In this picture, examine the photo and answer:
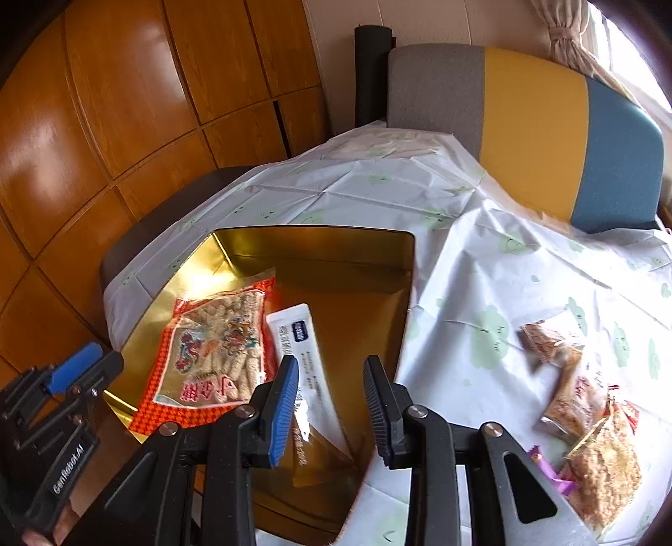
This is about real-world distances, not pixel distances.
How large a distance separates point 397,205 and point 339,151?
1.146 feet

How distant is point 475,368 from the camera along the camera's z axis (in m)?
0.19

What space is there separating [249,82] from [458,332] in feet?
3.84

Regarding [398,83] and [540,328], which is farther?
[398,83]

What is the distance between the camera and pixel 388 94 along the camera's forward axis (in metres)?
0.75

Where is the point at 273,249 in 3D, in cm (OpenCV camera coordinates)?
(-7.5, -5.9, 33.4)

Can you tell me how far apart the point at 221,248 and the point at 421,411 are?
35.3 cm

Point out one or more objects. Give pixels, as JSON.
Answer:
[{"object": "small purple wrapper", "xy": [550, 471]}, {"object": "clear crispy-snack packs", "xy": [563, 374]}]

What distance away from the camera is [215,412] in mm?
192

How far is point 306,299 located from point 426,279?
0.434 feet

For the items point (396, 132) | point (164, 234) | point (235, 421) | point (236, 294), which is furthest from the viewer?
point (396, 132)

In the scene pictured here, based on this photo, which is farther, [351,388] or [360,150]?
[360,150]

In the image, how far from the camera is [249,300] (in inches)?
10.79

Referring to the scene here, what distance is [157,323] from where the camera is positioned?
26.6cm

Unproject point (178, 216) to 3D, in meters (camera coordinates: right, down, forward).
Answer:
(-0.394, -0.201, 0.566)

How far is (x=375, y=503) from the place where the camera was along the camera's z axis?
0.14m

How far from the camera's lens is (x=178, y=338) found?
0.830 ft

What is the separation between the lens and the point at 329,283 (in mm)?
294
